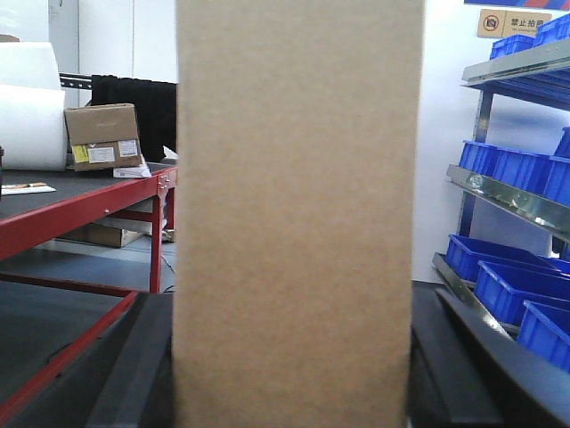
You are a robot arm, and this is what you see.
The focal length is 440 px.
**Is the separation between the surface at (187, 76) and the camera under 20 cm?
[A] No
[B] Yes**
[B]

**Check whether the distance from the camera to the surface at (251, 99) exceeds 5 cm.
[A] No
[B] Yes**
[B]

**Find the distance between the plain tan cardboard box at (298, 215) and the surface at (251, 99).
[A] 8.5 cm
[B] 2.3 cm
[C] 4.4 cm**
[B]

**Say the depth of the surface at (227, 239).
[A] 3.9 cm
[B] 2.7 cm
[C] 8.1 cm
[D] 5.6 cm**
[C]

